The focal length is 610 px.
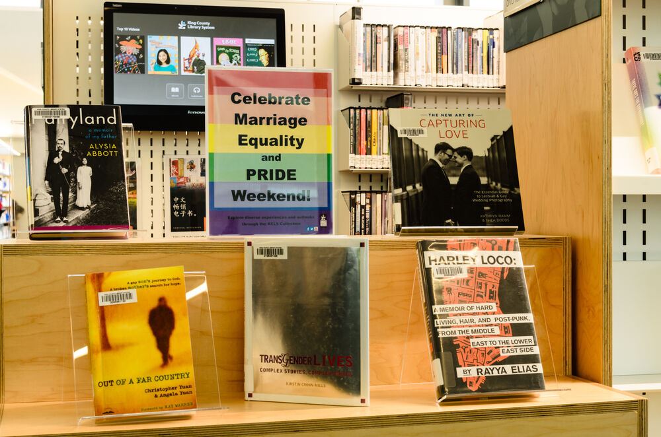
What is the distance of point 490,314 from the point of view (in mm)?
1180

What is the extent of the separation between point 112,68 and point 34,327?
2.75m

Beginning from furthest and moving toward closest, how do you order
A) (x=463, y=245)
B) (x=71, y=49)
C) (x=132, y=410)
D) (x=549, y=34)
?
(x=71, y=49)
(x=549, y=34)
(x=463, y=245)
(x=132, y=410)

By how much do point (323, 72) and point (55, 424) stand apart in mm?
840

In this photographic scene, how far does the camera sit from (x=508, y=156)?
4.54ft

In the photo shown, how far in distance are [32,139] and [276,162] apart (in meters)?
0.49

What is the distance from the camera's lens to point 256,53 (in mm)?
3770

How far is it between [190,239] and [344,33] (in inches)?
112

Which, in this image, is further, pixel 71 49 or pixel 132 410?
pixel 71 49

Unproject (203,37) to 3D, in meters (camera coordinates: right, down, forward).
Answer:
(-0.77, -1.10, 3.72)

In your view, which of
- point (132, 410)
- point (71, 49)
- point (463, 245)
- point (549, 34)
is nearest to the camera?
point (132, 410)

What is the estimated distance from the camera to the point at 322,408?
108cm

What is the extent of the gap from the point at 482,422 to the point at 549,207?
1.99 ft

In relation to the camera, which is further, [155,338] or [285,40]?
[285,40]

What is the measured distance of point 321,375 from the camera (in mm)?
1113

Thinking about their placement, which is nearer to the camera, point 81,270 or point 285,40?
point 81,270

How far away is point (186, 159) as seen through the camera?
3477 millimetres

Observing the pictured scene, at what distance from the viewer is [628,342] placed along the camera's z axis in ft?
5.17

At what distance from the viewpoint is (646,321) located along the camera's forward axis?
5.21 feet

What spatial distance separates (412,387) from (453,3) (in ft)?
16.6

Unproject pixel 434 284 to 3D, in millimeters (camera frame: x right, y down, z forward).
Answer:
(202, 129, 1187)

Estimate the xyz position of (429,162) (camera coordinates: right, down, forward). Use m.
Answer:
(0.22, -0.12, 1.35)

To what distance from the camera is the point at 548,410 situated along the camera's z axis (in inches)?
42.9
